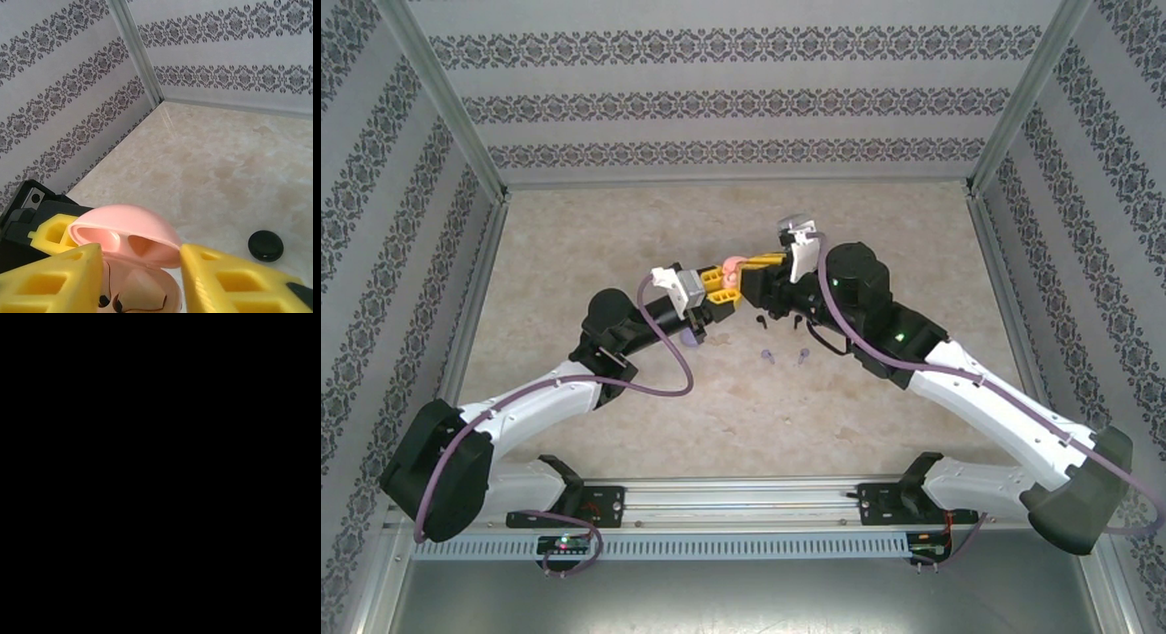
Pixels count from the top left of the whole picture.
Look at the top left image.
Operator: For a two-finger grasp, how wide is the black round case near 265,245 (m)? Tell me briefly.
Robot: Looks like 0.048 m.
